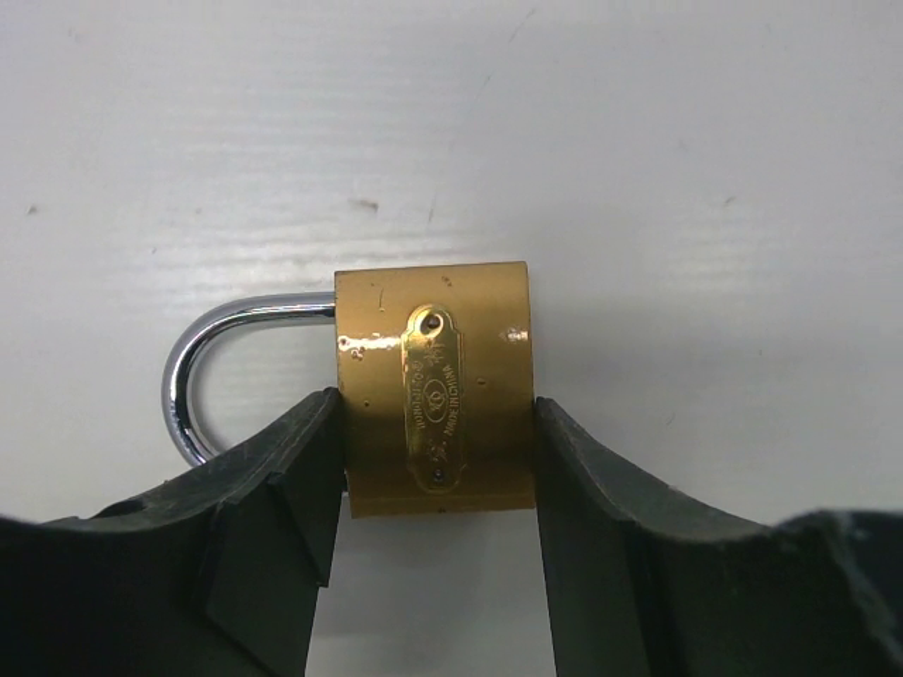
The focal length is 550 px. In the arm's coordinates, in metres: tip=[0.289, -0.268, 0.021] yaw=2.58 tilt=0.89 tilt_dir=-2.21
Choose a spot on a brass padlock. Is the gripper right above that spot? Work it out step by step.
Brass padlock: pixel (433, 342)
Spot straight below the gripper: (440, 403)
Gap right in the picture ≈ -0.002 m
Gap up in the picture ≈ 0.016 m
Picture right, in the arm's axes = (cos(yaw), sin(yaw)) = (cos(2.58), sin(2.58)) = (-0.846, 0.533)
Picture up, in the arm's axes = (-sin(yaw), cos(yaw)) = (-0.533, -0.846)
Move = gap right × picture right + gap up × picture up = -0.002 × (-0.846, 0.533) + 0.016 × (-0.533, -0.846) = (-0.007, -0.015) m
Goal = tip + move = (0.289, -0.268) + (-0.007, -0.015) = (0.282, -0.283) m
Distance to move = √((-0.007)² + (-0.015)²) = 0.017 m
Lined up (within 0.02 m)? 0.017 < 0.02, so yes
